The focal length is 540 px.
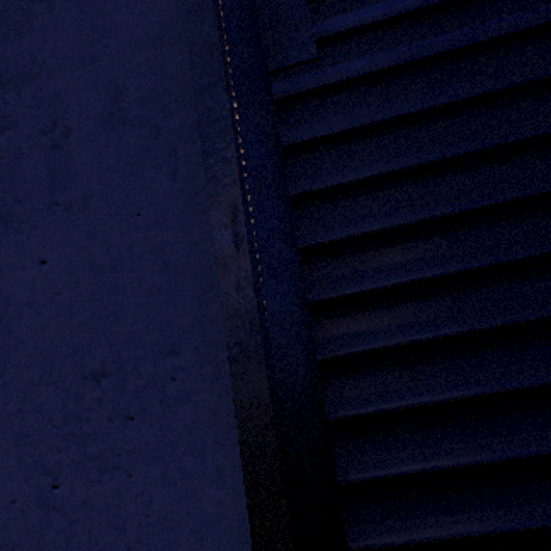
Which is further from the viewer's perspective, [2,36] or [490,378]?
[2,36]

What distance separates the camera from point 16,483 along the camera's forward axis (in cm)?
114

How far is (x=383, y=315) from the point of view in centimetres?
124

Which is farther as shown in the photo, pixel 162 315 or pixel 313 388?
pixel 313 388

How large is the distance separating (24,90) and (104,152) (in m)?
0.28

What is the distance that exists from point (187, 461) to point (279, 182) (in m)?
0.64

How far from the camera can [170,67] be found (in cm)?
117

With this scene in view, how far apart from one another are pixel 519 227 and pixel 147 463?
0.91 m

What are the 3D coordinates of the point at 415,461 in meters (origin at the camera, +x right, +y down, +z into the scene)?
(0.31, 0.40, 1.18)

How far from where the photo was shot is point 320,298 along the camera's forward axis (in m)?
1.29

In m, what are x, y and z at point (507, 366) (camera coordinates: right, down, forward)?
(0.50, 0.19, 1.14)

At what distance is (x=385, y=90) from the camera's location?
132 cm

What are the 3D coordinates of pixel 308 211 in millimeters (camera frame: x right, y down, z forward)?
(89, -161, 1335)

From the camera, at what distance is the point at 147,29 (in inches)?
47.6

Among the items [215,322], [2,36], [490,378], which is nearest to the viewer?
[215,322]

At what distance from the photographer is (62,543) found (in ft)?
3.56

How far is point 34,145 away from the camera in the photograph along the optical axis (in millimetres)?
1254

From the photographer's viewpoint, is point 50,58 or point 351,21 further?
point 351,21

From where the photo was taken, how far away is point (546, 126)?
1.18 meters

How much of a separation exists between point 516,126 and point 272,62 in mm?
631

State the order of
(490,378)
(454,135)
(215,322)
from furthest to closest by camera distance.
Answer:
(454,135), (490,378), (215,322)

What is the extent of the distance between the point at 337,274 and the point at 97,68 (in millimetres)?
715

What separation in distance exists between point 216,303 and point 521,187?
0.73 metres
